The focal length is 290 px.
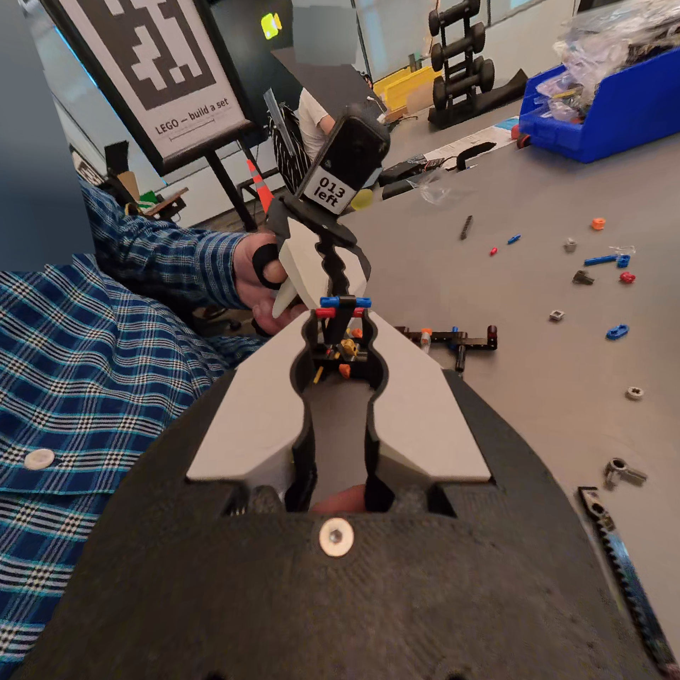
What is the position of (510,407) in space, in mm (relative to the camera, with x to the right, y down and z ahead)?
(125, 50, 209)

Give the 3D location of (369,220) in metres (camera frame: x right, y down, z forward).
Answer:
(0.061, -0.243, 0.581)

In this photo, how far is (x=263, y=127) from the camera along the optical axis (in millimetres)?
3230

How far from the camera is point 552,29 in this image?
357.0 cm

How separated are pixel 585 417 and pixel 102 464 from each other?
0.947ft

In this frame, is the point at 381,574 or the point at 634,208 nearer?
the point at 381,574

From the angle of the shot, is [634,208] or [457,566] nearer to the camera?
[457,566]

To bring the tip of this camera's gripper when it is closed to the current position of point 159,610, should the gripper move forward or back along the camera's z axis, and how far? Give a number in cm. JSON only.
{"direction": "back", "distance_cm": 11.1}

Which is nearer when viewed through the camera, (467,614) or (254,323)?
(467,614)

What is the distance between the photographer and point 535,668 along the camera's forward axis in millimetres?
37

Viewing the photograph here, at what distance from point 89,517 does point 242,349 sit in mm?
252

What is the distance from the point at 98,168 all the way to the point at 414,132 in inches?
209.28

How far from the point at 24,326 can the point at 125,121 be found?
0.529 meters

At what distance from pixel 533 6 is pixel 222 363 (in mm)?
5715

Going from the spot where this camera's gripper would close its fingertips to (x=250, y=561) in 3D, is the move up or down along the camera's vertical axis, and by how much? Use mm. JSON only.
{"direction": "down", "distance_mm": 51}

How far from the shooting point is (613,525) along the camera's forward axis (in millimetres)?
141

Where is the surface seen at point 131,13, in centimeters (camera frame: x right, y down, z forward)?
(-33.7, -52.8, 46.1)

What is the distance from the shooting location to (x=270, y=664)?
3.7 cm

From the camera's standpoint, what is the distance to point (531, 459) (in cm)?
6.7

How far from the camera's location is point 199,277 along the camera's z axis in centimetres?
31.2

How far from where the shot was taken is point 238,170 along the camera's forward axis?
432.7 centimetres

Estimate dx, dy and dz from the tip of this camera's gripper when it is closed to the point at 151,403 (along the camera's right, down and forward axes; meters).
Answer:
(-0.122, 0.056, 0.030)

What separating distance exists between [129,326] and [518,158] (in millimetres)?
670

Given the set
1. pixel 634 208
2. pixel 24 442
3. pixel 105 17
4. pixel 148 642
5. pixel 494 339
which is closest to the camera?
pixel 148 642

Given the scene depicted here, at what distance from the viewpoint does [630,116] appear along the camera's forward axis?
0.378 metres

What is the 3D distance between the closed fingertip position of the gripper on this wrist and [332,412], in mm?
140

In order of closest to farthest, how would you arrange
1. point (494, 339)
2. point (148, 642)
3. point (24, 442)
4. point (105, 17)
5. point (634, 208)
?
point (148, 642)
point (24, 442)
point (494, 339)
point (634, 208)
point (105, 17)
